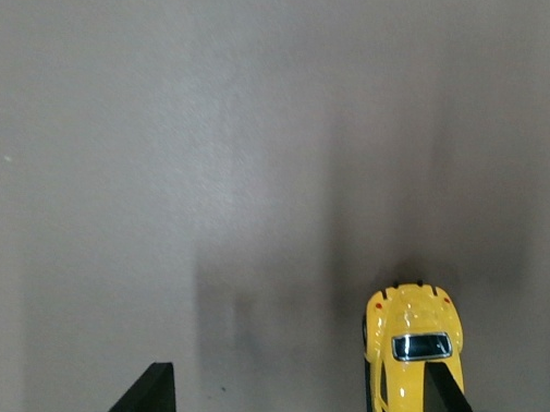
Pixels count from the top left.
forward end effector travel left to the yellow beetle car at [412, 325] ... 21 mm.
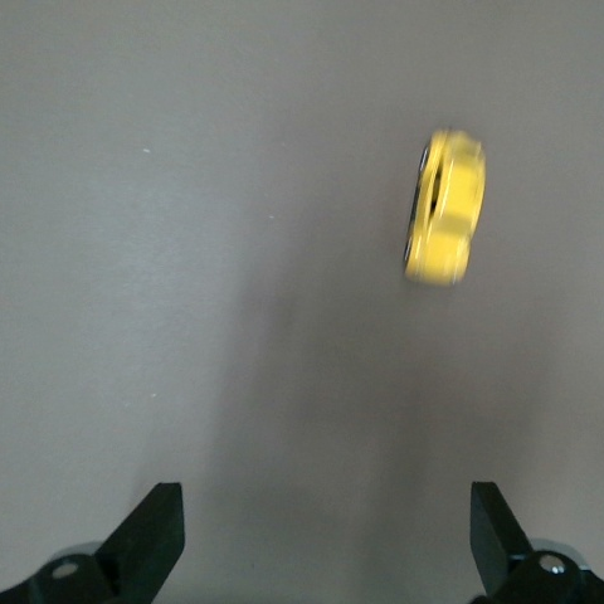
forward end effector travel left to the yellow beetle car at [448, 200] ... 161 mm.
